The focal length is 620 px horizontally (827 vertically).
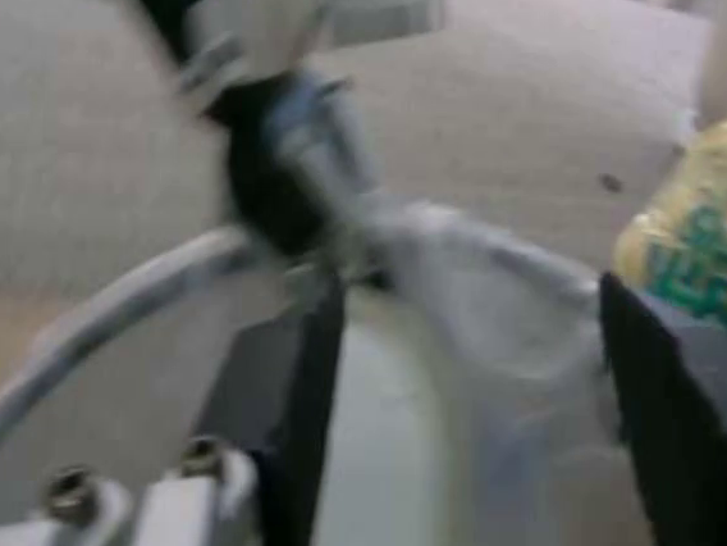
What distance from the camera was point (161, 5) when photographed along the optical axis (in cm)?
20.9

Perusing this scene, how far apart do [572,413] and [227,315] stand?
0.127 meters

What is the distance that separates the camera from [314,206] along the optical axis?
0.715 feet

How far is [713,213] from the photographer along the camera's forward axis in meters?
0.887

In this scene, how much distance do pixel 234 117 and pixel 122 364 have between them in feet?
0.248

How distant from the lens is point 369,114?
1.365 meters

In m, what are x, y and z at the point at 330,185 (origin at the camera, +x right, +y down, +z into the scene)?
(-0.011, -0.023, 0.221)

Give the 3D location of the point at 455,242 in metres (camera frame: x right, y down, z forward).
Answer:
(0.034, -0.008, 0.228)

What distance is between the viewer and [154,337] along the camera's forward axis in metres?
0.229

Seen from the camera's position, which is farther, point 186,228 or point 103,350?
point 186,228

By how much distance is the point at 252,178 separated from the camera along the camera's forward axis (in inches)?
8.41

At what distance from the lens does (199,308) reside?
23.3 centimetres

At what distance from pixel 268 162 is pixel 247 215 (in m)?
0.016

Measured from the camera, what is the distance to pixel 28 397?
0.202m

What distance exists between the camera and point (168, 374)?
233mm

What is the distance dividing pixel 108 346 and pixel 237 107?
7.5 cm

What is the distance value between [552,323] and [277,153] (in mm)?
103

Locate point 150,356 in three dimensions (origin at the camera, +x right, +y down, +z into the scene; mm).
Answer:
(-75, 23, 229)
